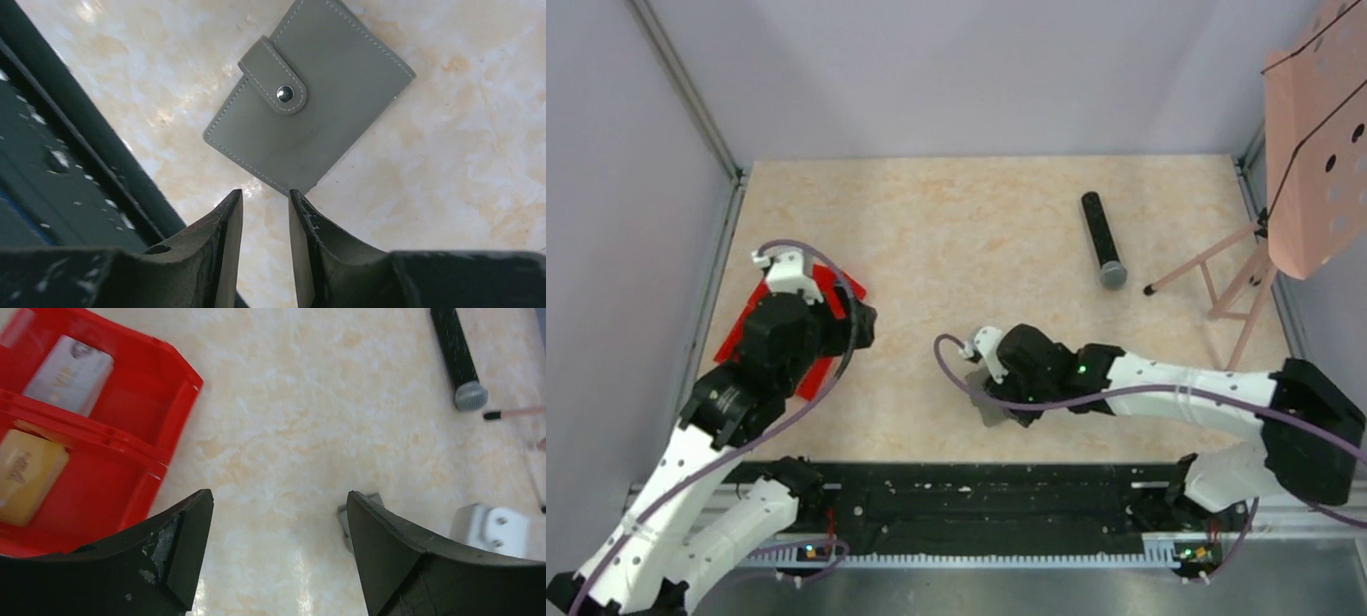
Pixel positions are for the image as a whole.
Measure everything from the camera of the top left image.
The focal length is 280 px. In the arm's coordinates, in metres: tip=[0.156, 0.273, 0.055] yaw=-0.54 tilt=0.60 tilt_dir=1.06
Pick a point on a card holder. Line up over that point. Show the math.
Card holder: at (309, 122)
Spot straight below the gripper: (267, 178)
Error right in the image ~ 0.025 m
Error up in the image ~ 0.035 m
Image right, in the arm's axes = (cos(yaw), sin(yaw)) = (cos(-0.54), sin(-0.54)) = (0.858, -0.514)
Image up, in the arm's axes = (-sin(yaw), cos(yaw)) = (0.514, 0.858)
Move = error right * image right + error up * image up = 0.025 * (0.858, -0.514) + 0.035 * (0.514, 0.858) = (0.039, 0.017) m
New position = tip + move = (0.156, 0.273) + (0.039, 0.017) = (0.195, 0.290) m
Length of the move = sqrt(0.039**2 + 0.017**2) = 0.043 m
Already lined up (within 0.02 m)? 0.043 >= 0.02, so no
